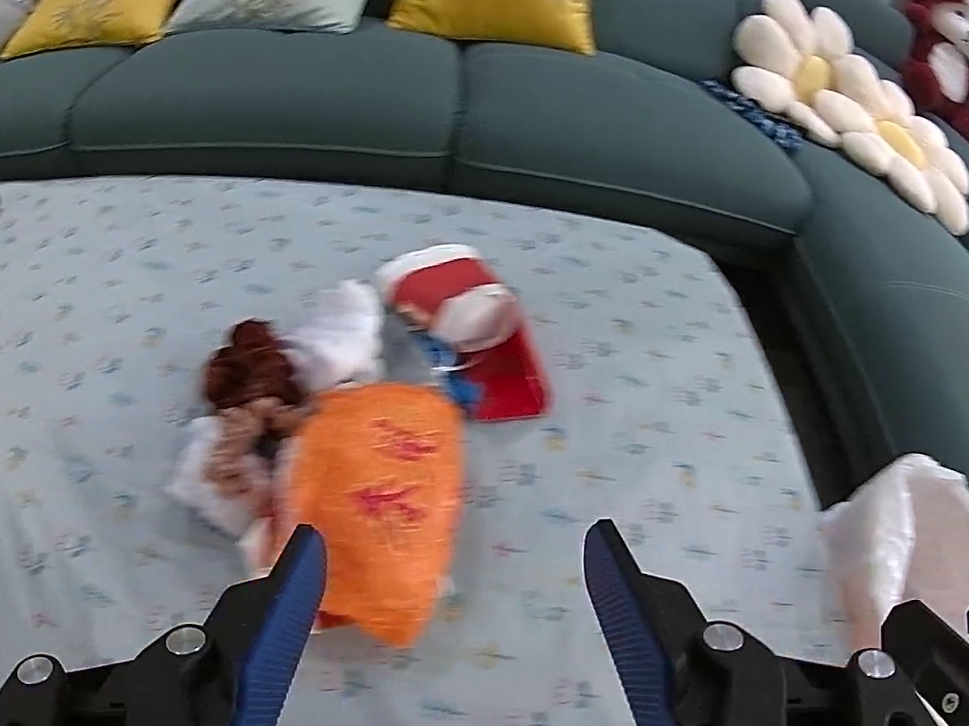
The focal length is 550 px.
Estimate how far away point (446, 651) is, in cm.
26.3
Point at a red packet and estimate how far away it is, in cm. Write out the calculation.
Pixel: (442, 291)
Edges: (415, 252), (537, 415)
Size in pixels = √((537 - 415)² + (415 - 252)²) = 204 px
Actual size ≈ 14.8 cm
Distance = focal length · actual size / size in pixels = 550 · 14.8 / 204 = 39.9 cm
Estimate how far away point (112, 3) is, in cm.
80.3
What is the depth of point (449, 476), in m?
0.28
